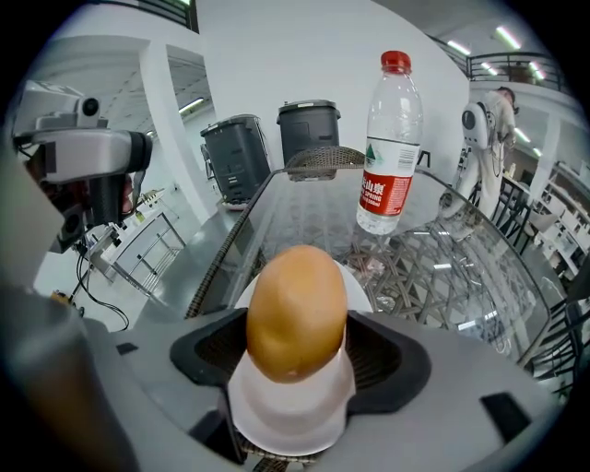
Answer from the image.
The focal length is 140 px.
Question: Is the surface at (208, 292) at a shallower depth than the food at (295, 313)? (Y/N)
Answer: N

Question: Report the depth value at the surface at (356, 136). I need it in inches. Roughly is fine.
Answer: I'd estimate 57in.

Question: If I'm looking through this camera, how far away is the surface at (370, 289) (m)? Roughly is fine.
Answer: Maybe 0.15m.

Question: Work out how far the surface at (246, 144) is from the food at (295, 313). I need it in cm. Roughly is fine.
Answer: Looks like 152cm.

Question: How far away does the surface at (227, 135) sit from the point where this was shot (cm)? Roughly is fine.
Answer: Maybe 105cm.

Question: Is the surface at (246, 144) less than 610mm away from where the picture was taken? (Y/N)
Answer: N

